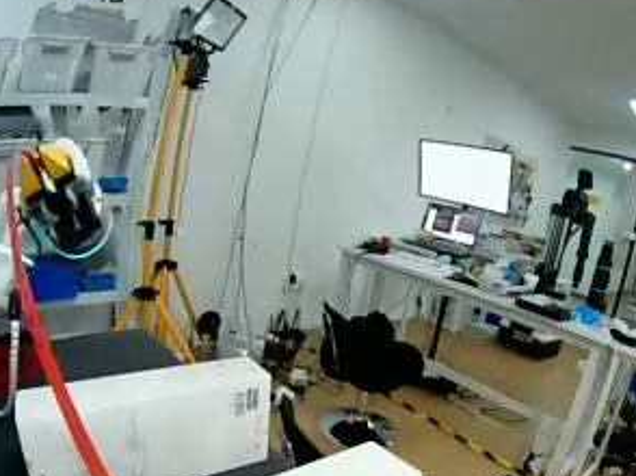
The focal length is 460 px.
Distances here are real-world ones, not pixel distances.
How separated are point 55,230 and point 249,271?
97.53 inches

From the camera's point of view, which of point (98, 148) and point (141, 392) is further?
point (98, 148)

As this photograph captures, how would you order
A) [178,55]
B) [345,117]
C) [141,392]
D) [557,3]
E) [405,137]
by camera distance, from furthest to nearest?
[405,137] > [345,117] > [557,3] > [178,55] > [141,392]

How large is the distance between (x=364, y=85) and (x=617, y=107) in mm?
2796

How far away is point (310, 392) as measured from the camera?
2.381 meters

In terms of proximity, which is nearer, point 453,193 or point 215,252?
point 453,193

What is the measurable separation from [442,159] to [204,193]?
1.378 m

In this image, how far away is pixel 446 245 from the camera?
251.5 cm

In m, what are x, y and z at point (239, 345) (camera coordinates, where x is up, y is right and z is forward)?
(-0.517, -0.404, 2.228)

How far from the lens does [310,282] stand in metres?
3.293

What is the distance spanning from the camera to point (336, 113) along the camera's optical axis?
3145mm

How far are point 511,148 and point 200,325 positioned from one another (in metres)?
3.828

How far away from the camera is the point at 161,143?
1827 millimetres

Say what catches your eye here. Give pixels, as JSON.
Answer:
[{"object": "tape", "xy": [89, 444]}]

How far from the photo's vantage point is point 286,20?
107.96 inches

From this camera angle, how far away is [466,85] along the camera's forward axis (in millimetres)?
3914

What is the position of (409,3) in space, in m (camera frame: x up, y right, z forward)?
(1.871, 0.588, 3.189)

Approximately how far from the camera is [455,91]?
386.1cm
